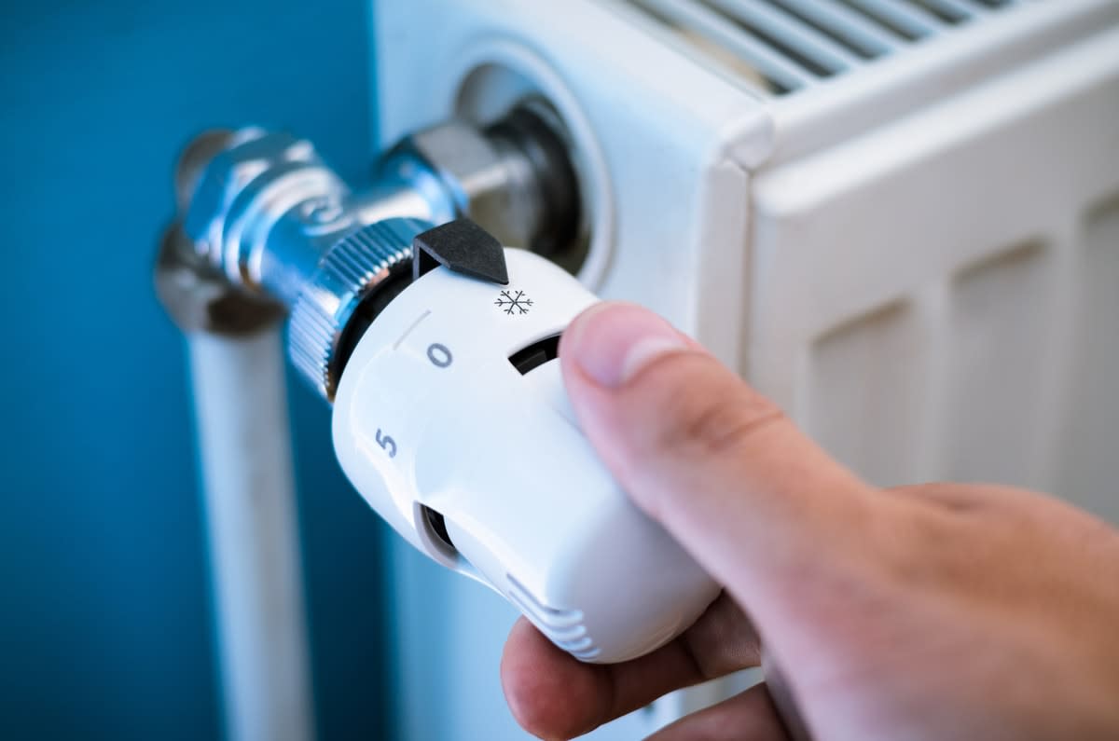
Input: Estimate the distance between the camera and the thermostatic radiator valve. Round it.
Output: 30 centimetres from the camera.
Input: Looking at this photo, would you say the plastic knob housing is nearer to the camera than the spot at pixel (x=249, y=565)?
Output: yes
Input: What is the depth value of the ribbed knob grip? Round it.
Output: Somewhere near 33 centimetres.
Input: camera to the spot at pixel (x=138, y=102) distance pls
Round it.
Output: 46 centimetres from the camera.
